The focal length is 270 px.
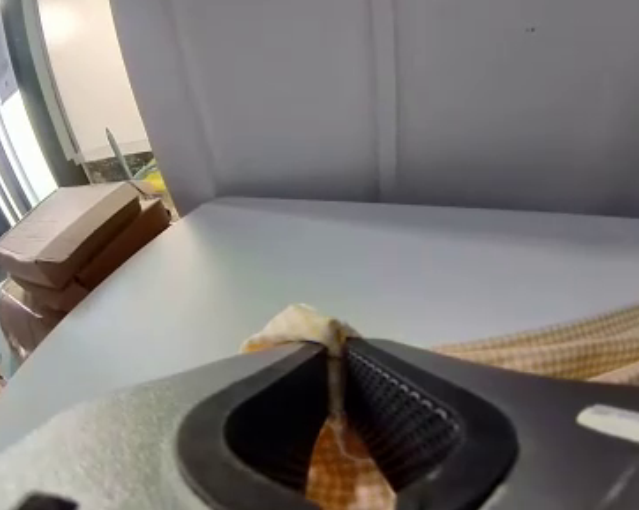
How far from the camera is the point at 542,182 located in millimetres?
287

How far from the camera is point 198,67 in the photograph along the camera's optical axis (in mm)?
292

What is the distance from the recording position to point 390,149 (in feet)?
1.054

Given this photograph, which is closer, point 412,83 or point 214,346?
point 214,346

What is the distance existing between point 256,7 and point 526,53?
0.327 metres

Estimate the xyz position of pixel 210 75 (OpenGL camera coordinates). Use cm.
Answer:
(-15.2, 24.2, -29.9)

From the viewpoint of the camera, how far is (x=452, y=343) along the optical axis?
0.178 m

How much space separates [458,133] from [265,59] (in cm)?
26.2

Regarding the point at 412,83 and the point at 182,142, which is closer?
the point at 412,83

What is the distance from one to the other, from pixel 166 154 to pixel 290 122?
216mm

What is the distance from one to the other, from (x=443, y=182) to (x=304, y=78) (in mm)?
231

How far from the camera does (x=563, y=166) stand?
10.40 inches

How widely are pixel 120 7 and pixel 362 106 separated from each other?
1.238 feet

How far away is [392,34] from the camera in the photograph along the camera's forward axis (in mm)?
230

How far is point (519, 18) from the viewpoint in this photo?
17.8 centimetres

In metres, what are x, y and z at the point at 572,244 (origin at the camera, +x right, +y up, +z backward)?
(0.272, 0.002, -0.222)

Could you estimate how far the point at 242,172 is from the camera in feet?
1.291

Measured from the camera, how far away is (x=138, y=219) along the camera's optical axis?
38.8 cm

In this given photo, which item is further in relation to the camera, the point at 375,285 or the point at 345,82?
the point at 345,82

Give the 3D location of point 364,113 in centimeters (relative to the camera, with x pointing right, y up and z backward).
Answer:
(5.7, 17.6, -30.0)

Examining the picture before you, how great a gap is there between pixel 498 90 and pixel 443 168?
120mm
